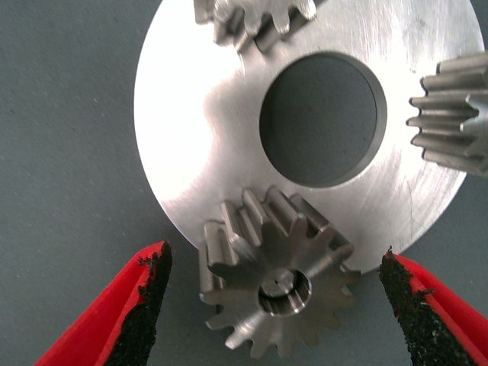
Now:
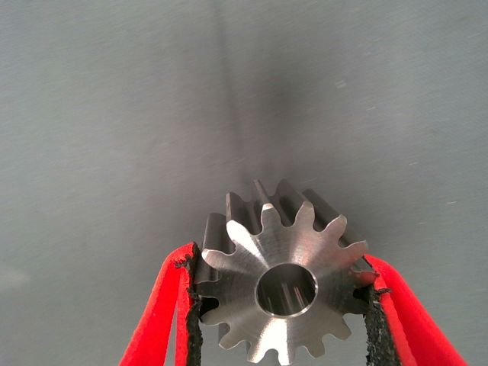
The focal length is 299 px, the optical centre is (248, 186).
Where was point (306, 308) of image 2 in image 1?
moved
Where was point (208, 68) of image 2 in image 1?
out of view
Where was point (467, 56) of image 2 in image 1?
[34, 253]
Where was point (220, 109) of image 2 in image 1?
out of view
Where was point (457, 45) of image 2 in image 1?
[14, 249]
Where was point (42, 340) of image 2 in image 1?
out of view
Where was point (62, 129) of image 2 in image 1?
out of view
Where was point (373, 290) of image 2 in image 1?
on the gripper
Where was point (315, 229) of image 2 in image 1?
on the gripper
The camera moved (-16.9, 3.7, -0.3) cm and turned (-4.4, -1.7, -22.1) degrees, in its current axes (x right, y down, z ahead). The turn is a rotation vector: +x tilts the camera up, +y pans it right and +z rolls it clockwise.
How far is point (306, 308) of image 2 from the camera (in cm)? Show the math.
Same point in image 1: it moved, so can't triangulate
Depth by eye: about 8.1 cm
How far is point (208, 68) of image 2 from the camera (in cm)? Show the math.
Same point in image 1: out of view, so can't triangulate
Depth by eye: about 11.9 cm
